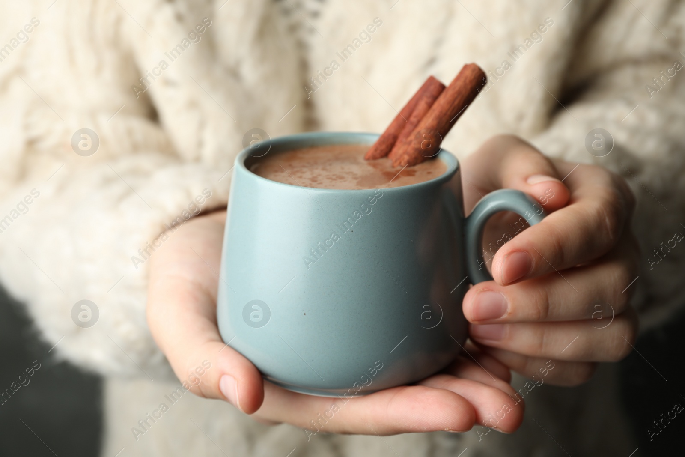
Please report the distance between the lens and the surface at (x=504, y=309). 0.269 m.
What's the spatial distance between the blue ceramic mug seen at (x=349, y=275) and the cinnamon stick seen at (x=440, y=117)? 0.079 m.
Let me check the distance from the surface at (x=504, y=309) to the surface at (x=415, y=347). 0.037 m.
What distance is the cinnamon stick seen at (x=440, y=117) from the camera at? 0.285 m.
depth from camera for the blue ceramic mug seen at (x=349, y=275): 0.246 m.
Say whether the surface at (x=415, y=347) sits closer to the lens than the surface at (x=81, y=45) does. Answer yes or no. Yes.
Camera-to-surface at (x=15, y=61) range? 0.390 m.
